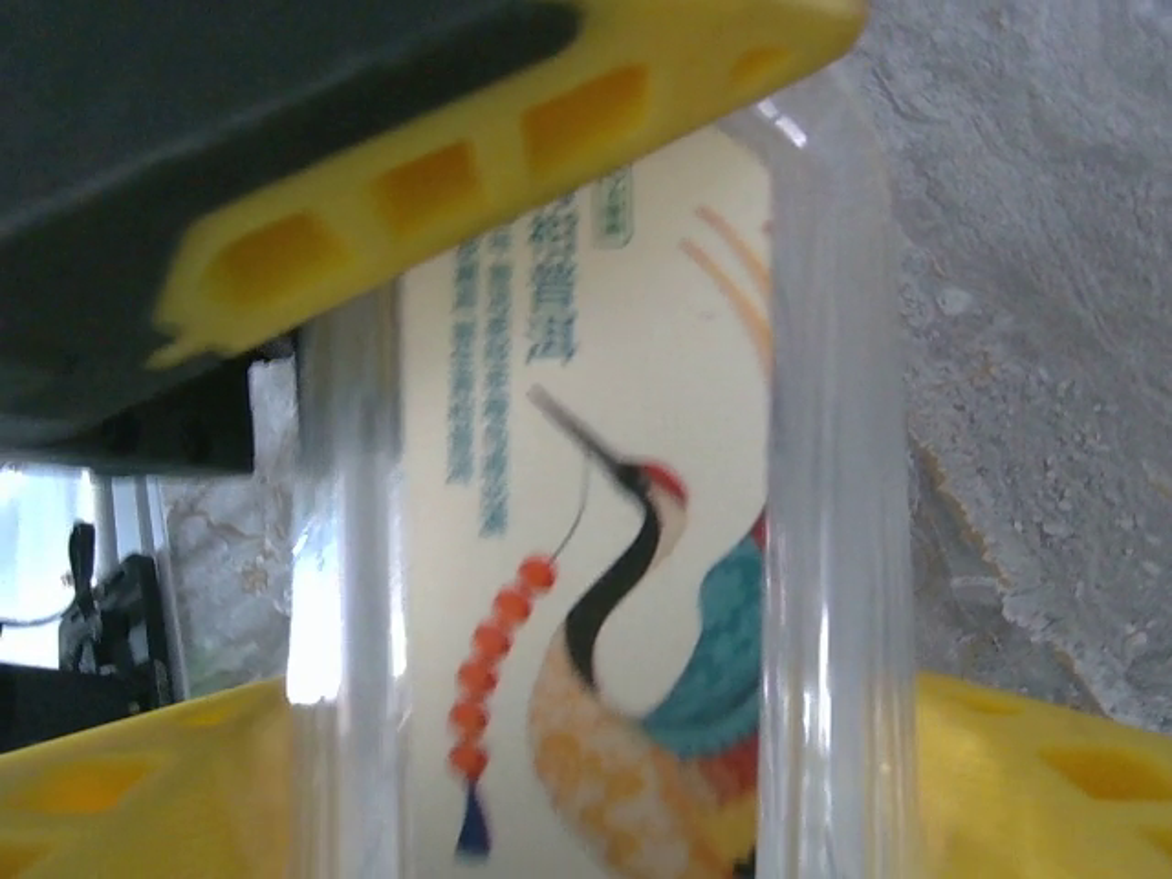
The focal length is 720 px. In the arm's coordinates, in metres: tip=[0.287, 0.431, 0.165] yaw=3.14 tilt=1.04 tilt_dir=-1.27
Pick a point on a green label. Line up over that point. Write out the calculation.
Green label: at (612, 193)
Going straight down, the gripper lands at: (596, 711)
Gap right in the picture ≈ 0.025 m
Gap up in the picture ≈ 0.039 m
Picture right, in the arm's axes = (cos(yaw), sin(yaw)) = (cos(3.14), sin(3.14)) = (-1.000, 0.002)
Picture up, in the arm's axes = (-sin(yaw), cos(yaw)) = (-0.002, -1.000)
Move = gap right × picture right + gap up × picture up = 0.025 × (-1.000, 0.002) + 0.039 × (-0.002, -1.000) = (-0.025, -0.039) m
New position = tip + move = (0.287, 0.431) + (-0.025, -0.039) = (0.262, 0.392) m
Distance to move = √((-0.025)² + (-0.039)²) = 0.046 m
Lined up to begin with (within 0.02 m)? 0.046 ≥ 0.02, so no
